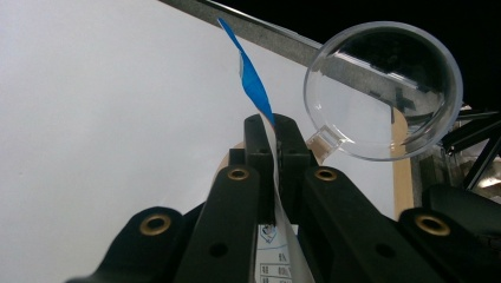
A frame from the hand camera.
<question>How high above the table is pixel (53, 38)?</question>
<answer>Measured up from the table, pixel (53, 38) is at 0.000 metres.</answer>
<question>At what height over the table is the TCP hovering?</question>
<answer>The tool tip's height over the table is 0.145 metres.</answer>
